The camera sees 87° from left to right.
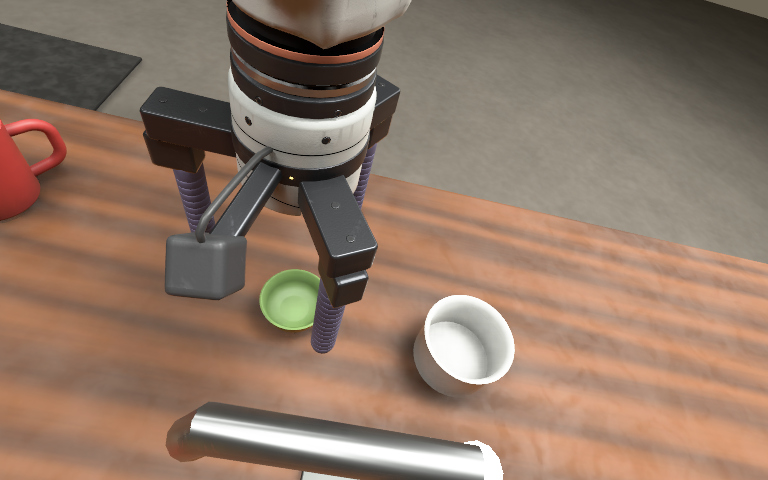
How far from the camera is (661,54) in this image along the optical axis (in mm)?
3243

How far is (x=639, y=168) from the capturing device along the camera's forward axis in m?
2.215

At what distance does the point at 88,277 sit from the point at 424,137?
1763 mm

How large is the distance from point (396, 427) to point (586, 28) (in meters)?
3.789

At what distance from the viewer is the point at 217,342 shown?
14.63 inches

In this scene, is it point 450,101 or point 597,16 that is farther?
point 597,16

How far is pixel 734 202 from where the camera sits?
7.241 ft

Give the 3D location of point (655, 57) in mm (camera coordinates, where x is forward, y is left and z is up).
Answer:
(3181, -2126, 1429)

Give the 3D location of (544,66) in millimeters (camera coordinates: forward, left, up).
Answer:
(2704, -1068, 1155)

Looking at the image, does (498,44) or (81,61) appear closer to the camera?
(81,61)

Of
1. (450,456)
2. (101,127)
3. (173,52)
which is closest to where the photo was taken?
(450,456)

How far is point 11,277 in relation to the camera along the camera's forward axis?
369 mm

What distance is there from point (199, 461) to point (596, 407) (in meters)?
0.370

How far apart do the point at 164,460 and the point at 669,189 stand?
2.534 meters

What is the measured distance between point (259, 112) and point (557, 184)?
6.694 ft

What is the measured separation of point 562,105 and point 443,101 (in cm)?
79.0

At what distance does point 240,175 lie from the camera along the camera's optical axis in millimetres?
161

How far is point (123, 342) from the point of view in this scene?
35.5cm

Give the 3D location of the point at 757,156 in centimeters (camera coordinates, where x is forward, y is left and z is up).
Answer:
(256.7, -236.0, 52.8)

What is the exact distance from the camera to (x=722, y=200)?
2195mm

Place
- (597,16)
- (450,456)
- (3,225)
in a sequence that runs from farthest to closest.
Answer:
(597,16), (3,225), (450,456)

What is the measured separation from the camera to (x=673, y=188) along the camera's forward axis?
216.8 centimetres
